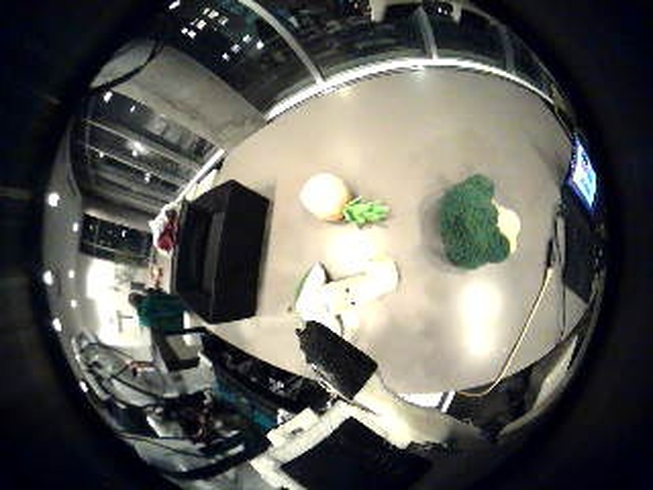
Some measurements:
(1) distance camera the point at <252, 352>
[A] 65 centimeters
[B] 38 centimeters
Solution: B
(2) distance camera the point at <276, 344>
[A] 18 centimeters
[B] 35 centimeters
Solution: B
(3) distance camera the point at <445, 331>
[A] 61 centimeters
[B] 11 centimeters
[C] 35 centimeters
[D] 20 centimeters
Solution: D
